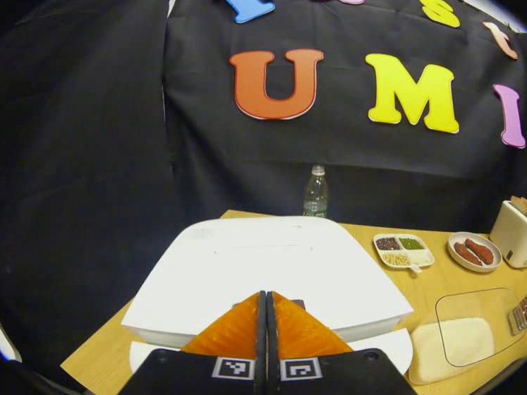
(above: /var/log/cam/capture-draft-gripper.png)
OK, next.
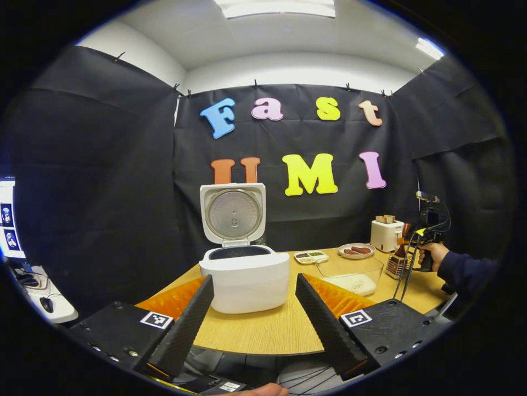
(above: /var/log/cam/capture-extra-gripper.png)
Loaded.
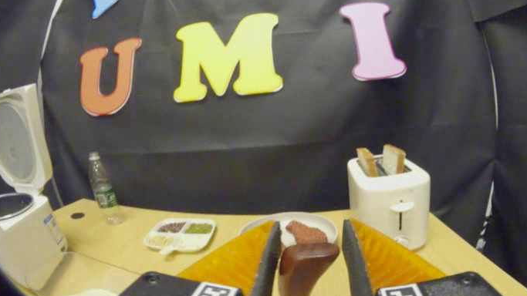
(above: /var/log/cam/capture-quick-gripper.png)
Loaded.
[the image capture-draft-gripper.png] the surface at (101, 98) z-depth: 51.5 centimeters
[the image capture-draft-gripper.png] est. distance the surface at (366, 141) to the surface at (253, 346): 69.4 centimeters
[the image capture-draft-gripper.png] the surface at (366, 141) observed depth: 63.0 centimeters
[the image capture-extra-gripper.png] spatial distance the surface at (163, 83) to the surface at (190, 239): 133.9 centimeters
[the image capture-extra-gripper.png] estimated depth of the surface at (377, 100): 94.5 centimeters
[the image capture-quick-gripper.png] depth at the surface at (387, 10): 59.6 centimeters
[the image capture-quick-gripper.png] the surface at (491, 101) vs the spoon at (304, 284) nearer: the spoon at (304, 284)
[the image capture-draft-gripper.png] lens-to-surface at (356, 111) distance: 60.7 centimeters
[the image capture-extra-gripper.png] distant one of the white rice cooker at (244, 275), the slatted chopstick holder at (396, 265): the slatted chopstick holder
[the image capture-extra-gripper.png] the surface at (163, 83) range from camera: 87.7 centimeters
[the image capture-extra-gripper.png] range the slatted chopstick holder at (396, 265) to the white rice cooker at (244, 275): 50.4 centimeters
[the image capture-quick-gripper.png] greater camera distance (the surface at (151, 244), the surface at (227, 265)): the surface at (151, 244)
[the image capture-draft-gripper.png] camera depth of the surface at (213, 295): 18.4 centimeters
